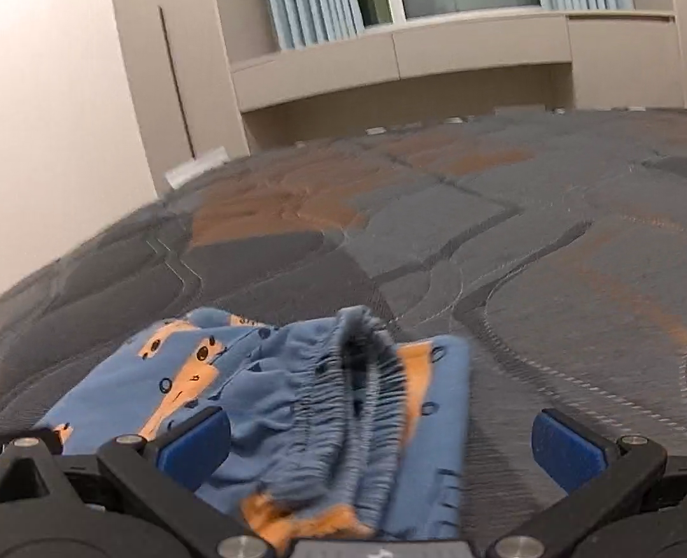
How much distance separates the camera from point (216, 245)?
1.949 ft

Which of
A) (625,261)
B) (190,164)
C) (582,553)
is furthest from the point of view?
(190,164)

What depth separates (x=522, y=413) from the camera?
20.5 cm

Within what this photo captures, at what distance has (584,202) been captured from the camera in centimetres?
47.0

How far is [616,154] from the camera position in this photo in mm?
654

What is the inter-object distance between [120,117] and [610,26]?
2121 mm

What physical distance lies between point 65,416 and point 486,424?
230mm

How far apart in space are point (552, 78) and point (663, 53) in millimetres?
516

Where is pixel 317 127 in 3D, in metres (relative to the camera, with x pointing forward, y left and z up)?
(2.215, 0.135, 0.737)

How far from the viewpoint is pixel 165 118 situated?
198.5 centimetres

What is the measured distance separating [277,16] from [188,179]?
4.271 feet

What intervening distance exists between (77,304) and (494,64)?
163.6 centimetres

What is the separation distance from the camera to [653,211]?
41.2 cm

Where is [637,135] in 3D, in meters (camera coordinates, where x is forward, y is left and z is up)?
(0.762, -0.570, 0.289)

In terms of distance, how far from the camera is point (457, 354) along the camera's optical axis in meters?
0.23

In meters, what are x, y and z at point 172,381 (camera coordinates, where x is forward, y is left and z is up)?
(0.236, 0.092, -0.054)

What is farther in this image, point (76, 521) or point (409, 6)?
point (409, 6)

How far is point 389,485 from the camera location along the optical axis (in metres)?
0.16

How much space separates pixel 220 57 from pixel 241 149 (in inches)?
16.76

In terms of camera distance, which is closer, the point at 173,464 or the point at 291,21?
the point at 173,464

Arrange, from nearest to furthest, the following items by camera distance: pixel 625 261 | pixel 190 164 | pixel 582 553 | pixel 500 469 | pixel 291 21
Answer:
pixel 582 553
pixel 500 469
pixel 625 261
pixel 190 164
pixel 291 21

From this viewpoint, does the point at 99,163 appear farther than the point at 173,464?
Yes

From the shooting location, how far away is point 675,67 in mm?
1371
